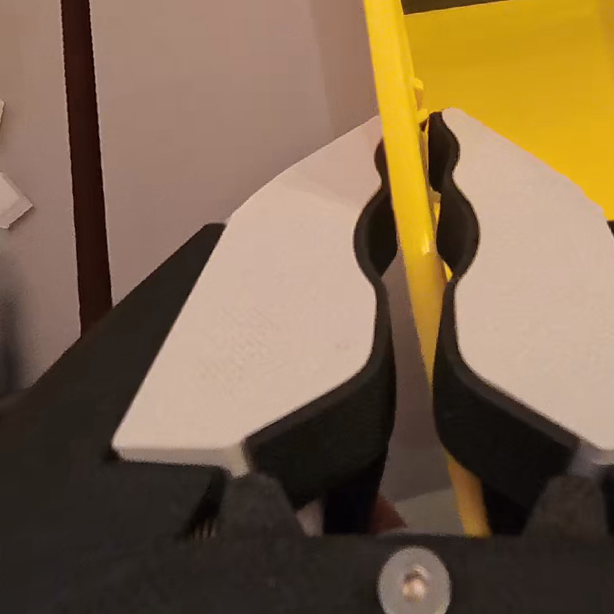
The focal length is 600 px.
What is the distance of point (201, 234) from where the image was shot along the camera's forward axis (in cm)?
9.6

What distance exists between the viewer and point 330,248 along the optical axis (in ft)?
0.295

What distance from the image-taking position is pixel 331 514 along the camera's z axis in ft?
0.656

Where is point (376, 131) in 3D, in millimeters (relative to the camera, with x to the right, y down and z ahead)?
(14, -34, 112)

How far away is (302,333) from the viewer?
0.080 metres

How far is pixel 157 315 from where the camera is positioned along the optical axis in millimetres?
85

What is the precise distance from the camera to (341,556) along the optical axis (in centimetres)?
5.7

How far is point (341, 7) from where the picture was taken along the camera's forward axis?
19.6 centimetres

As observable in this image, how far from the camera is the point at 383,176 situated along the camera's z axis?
0.101m

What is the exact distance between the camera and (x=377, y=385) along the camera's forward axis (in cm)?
7.4
